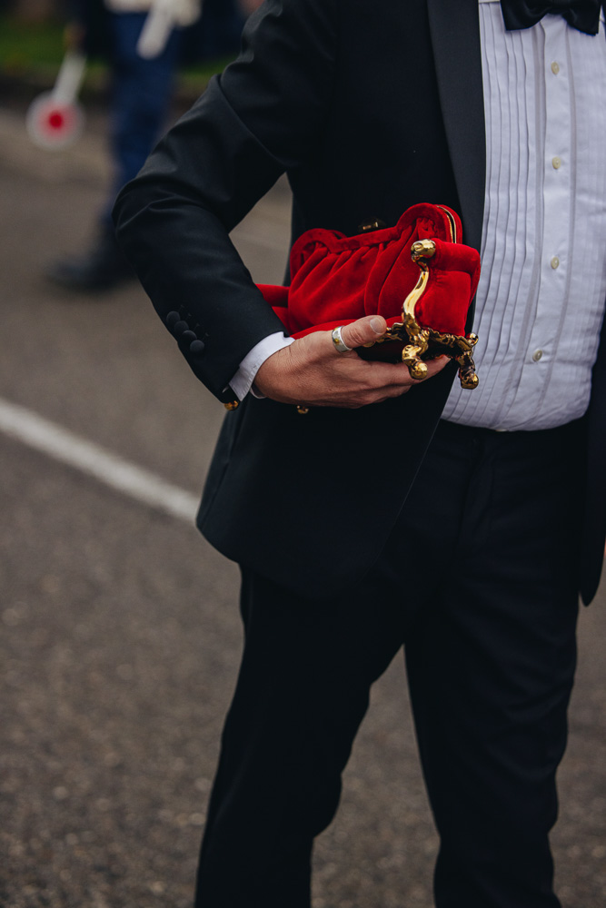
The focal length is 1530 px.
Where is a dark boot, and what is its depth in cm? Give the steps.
Location: (94, 266)
Edges: (51, 280), (124, 257)
Size in pixels = √((124 − 51)² + (280 − 257)²) = 77 px
Actual size ≈ 20.0 cm
Depth = focal length × actual size / size in pixels = 1530 × 20.0 / 77 = 397.4 cm
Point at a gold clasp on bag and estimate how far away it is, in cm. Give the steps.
Location: (428, 334)
Edges: (412, 245), (462, 387)
Size in pixels = √((462 − 412)² + (387 − 245)²) = 151 px
Actual size ≈ 12.4 cm
Depth = focal length × actual size / size in pixels = 1530 × 12.4 / 151 = 125.6 cm
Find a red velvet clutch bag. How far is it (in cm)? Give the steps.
Location: (388, 287)
Edges: (259, 285), (471, 298)
Size in pixels = √((471 − 259)² + (298 − 285)²) = 212 px
Actual size ≈ 18.1 cm
Depth = focal length × actual size / size in pixels = 1530 × 18.1 / 212 = 130.6 cm
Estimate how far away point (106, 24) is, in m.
3.935
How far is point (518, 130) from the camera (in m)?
1.378
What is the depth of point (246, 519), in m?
1.483
